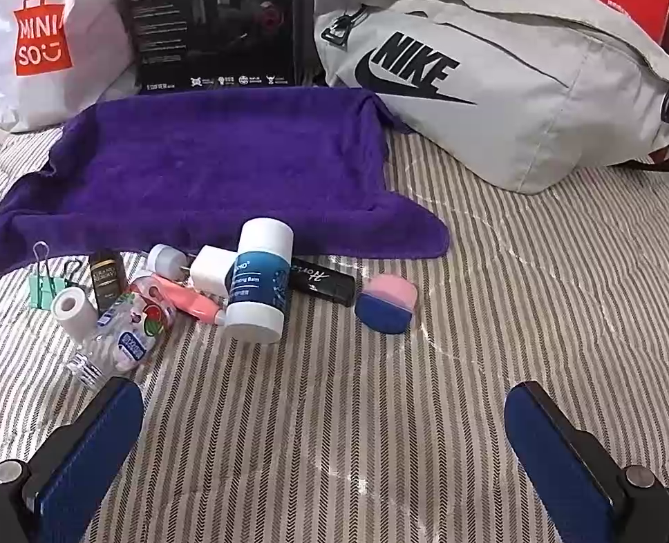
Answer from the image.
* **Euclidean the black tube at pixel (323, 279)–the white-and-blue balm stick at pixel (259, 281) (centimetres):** 5.3
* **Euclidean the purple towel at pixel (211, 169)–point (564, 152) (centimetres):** 32.2
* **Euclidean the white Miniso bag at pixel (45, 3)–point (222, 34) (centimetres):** 22.4
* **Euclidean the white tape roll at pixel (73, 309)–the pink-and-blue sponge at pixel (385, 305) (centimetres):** 20.7
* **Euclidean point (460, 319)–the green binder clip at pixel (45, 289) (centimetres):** 31.4
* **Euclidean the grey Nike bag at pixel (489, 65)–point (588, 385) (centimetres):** 26.1
